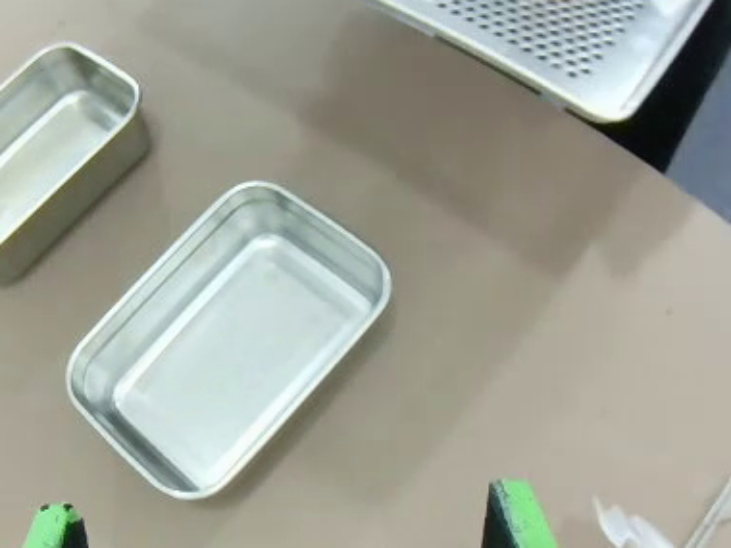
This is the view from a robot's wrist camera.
Question: closest to cam between pixel (612, 233) and pixel (429, 527)? Answer in JSON.
Answer: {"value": "pixel (429, 527)"}

Question: Would you say pixel (22, 14) or pixel (528, 372) is farther from the camera? Answer in JSON.
Answer: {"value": "pixel (22, 14)"}

Question: I need the actual distance from pixel (22, 14) to pixel (429, 527), not the on-screen one. I need it in meters. A rough figure will do. Answer in JSON.
Answer: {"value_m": 0.61}

Question: How distant is pixel (612, 233) from pixel (262, 99), in meters? A rough figure will do. Answer in JSON.
Answer: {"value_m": 0.28}

Question: What depth would a depth sensor at the camera report for pixel (262, 99), in meters? A rough figure will do. Answer in JSON.
Answer: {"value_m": 0.54}

Question: depth of pixel (705, 510)
I need it in meters. A rough figure will do. Answer in JSON.
Answer: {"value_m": 0.39}

